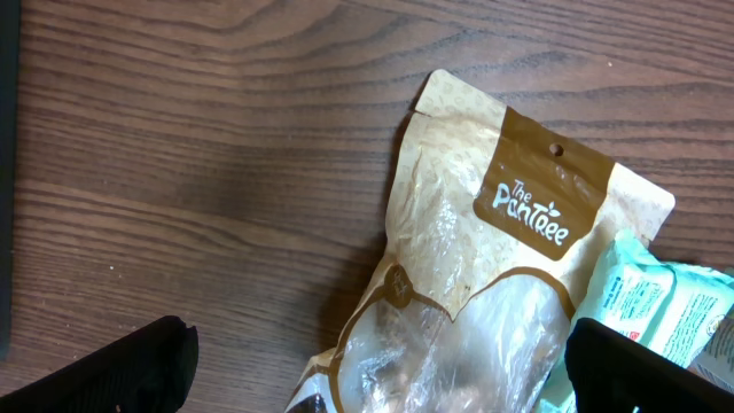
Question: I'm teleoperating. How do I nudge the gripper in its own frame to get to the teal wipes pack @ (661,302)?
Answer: 0.145 m right / 0.050 m down / 0.072 m forward

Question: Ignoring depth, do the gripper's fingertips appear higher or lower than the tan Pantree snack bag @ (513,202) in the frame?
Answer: lower

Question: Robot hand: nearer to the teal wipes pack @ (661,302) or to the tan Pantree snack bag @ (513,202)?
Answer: tan Pantree snack bag

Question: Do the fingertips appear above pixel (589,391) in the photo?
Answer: yes

